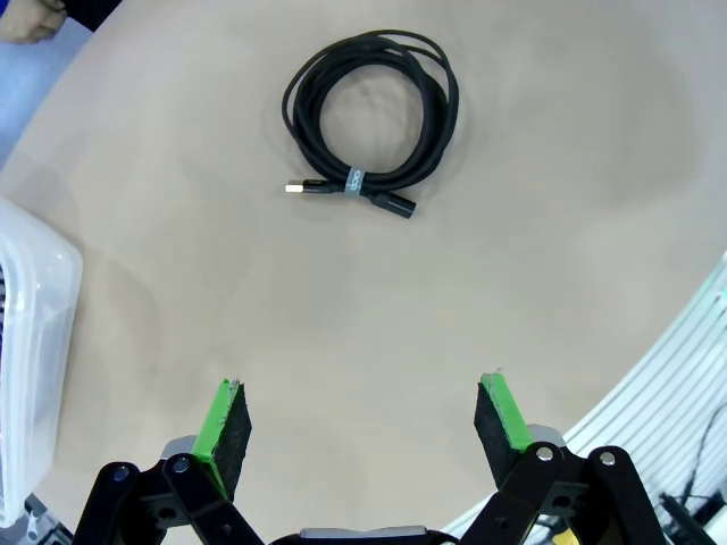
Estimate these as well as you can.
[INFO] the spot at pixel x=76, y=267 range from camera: 12.3 in
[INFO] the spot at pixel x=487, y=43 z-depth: 11.5 in
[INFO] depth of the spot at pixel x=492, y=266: 12.6 in
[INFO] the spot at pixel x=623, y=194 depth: 12.1 in
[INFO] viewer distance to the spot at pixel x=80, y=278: 12.6 in
